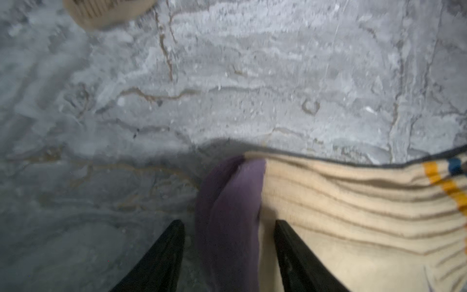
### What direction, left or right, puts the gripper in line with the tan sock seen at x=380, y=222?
right

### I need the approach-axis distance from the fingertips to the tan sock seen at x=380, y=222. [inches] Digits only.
0.6

